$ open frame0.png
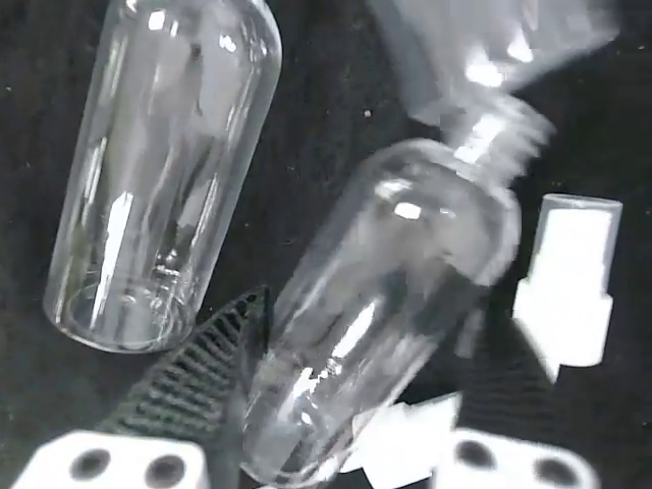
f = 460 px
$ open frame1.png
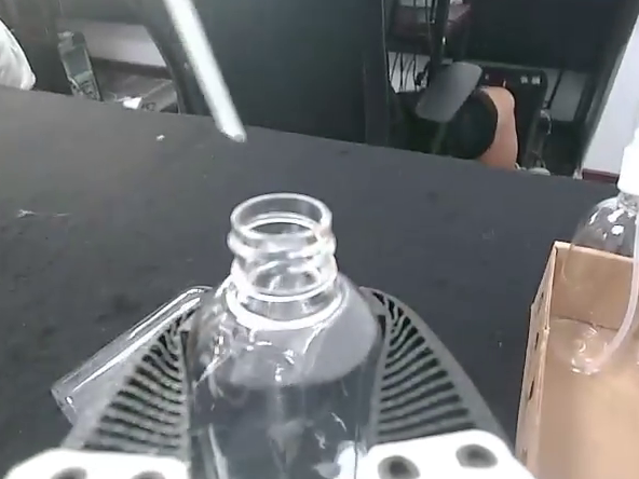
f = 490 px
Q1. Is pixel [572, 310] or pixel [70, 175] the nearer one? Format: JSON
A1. {"value": "pixel [572, 310]"}

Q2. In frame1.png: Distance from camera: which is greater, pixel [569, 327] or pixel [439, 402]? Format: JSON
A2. {"value": "pixel [569, 327]"}

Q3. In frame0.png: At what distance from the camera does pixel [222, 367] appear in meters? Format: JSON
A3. {"value_m": 0.099}

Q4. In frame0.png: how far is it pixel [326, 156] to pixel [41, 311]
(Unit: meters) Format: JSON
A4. {"value_m": 0.122}

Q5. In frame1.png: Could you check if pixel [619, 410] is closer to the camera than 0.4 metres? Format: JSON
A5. {"value": true}

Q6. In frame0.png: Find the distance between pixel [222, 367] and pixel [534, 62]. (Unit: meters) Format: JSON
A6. {"value_m": 0.103}

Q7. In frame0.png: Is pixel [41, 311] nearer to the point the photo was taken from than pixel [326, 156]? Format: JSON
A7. {"value": false}

